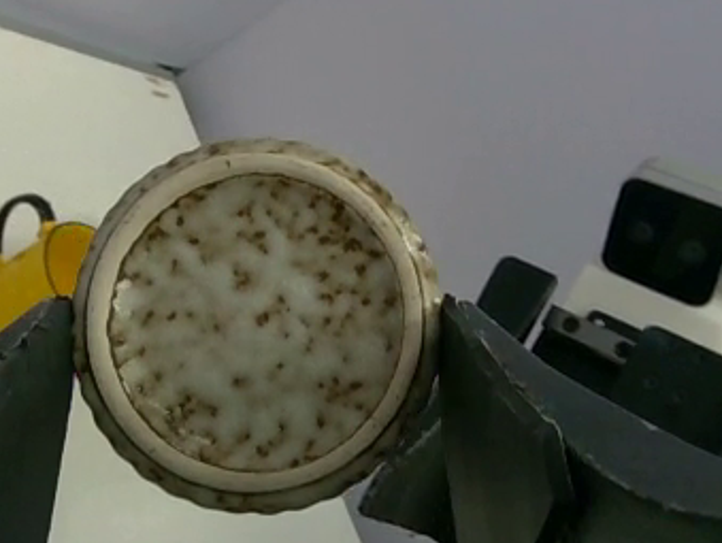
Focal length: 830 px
The 3D distance between the yellow mug at 30,273 and pixel 674,73 comes to 24.7 inches.
The camera sees the yellow mug at 30,273 at a depth of 21.3 inches.
The distance between the lens and pixel 680,318 is 11.9 inches.
The distance between the lens and pixel 674,73 is 32.3 inches.
Comparing pixel 165,71 and pixel 512,260, the smaller distance from the camera belongs to pixel 512,260.
